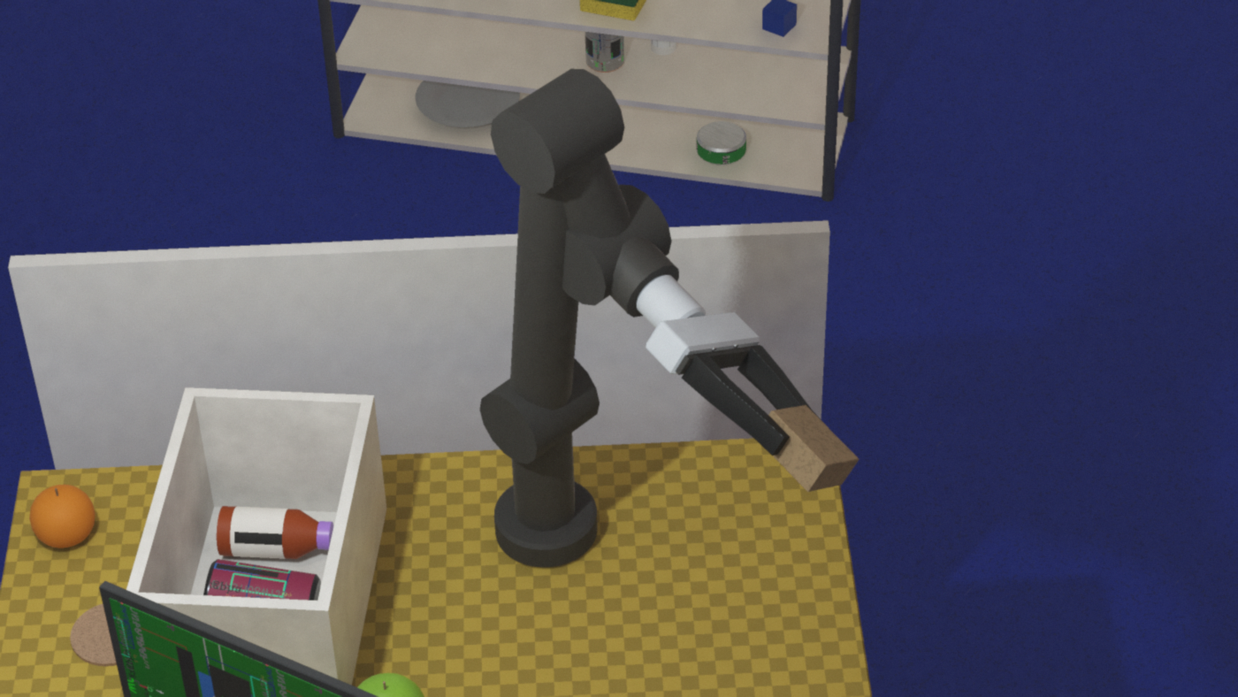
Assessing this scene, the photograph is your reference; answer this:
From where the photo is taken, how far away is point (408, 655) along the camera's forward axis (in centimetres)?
268.2

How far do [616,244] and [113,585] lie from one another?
2.028ft

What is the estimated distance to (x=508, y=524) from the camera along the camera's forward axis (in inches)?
108.96

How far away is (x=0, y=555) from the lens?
381.7cm

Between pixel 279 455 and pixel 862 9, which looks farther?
pixel 862 9

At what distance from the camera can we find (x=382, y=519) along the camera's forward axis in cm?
281.0

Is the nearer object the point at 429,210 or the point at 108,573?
the point at 108,573

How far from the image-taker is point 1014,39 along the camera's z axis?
4710mm

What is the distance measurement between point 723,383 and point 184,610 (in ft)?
1.91

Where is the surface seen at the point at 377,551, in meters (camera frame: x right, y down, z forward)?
(-0.258, 0.217, 2.783)

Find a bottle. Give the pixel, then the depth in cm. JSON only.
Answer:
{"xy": [270, 532], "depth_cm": 274.6}

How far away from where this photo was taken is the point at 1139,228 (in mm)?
4314

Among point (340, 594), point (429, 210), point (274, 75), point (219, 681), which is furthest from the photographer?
point (274, 75)

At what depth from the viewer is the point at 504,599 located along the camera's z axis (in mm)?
2737

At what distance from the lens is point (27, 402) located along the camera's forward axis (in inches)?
159.69

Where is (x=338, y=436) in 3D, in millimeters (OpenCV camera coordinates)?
(-296, 93, 2751)

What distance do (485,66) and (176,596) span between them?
2.04m

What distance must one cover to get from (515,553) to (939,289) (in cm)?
160.9
